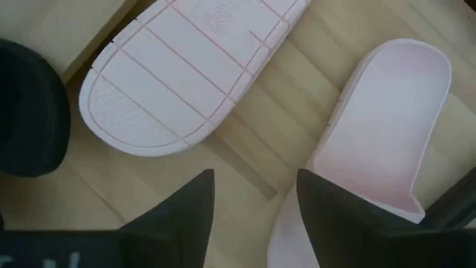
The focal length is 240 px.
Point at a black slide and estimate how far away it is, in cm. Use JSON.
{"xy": [35, 118], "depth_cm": 18.9}
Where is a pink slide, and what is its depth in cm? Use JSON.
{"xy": [174, 71], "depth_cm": 18.5}
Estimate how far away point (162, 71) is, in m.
0.185
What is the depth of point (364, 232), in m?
0.060
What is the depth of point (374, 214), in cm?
6.6
